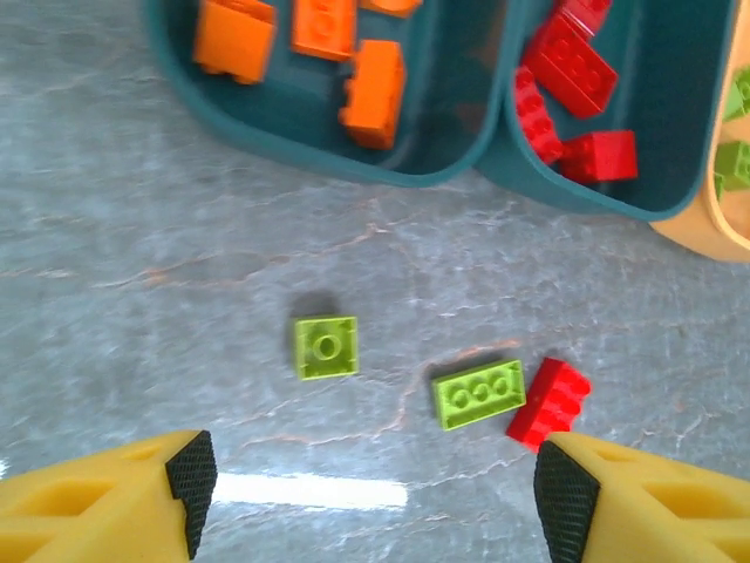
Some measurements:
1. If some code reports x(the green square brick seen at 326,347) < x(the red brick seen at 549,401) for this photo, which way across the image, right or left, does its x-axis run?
right
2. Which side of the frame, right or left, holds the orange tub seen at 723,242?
right
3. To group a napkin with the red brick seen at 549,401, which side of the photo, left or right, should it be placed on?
right
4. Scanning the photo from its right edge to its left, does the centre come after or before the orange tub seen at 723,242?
after
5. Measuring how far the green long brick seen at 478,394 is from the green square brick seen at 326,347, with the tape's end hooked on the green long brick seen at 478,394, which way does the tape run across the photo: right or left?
left
